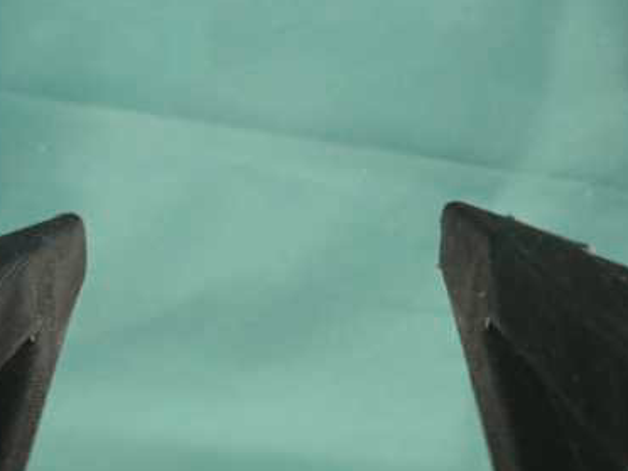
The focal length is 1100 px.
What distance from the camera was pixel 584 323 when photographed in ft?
0.356

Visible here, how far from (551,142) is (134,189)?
0.567ft

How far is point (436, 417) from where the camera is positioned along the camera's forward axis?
1.637 ft

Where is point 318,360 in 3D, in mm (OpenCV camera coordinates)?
(2, 55, 487)

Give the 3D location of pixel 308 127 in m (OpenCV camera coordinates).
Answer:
(-0.002, -0.044, 0.447)

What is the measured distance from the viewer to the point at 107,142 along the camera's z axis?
0.448 meters

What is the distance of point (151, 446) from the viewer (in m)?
0.501

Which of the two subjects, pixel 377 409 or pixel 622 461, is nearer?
pixel 622 461

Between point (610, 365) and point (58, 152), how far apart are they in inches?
14.71

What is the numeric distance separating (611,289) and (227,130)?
0.340 metres

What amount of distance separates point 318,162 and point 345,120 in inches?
0.83

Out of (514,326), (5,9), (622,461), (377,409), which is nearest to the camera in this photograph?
(622,461)

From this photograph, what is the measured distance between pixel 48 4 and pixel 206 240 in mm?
117

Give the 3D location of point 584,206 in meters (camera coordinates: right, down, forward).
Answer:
(0.113, -0.012, 0.462)

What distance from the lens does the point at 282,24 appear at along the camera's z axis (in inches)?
16.95

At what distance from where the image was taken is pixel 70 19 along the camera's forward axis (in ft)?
1.406

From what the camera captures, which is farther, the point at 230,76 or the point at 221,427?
the point at 221,427

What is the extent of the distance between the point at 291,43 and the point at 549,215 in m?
0.130

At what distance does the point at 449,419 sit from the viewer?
0.500 metres

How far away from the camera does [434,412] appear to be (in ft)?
1.633

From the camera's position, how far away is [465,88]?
1.449ft

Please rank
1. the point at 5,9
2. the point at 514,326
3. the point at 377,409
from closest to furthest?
1. the point at 514,326
2. the point at 5,9
3. the point at 377,409

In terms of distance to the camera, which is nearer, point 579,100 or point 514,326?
point 514,326
